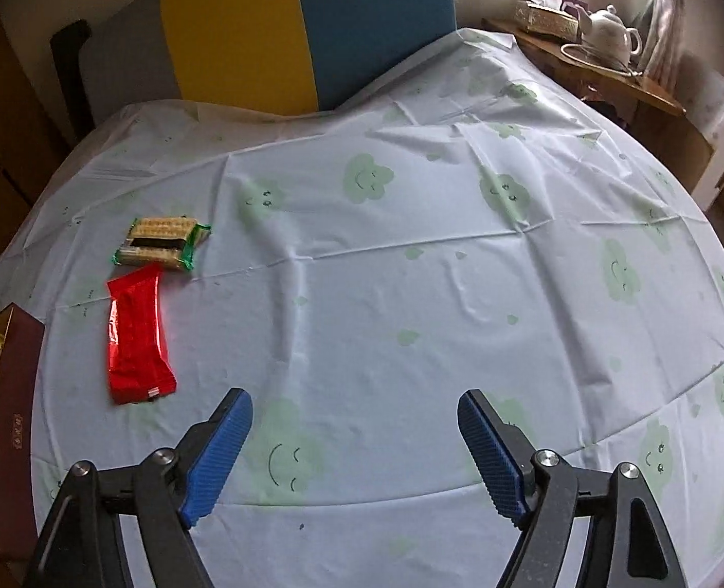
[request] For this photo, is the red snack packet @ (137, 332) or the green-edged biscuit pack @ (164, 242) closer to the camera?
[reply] the red snack packet
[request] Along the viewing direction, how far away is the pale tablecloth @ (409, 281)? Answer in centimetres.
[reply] 21.5 centimetres
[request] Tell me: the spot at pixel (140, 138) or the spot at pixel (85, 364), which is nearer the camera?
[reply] the spot at pixel (85, 364)
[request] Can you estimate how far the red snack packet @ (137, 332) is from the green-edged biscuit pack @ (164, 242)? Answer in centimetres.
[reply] 8.6 centimetres
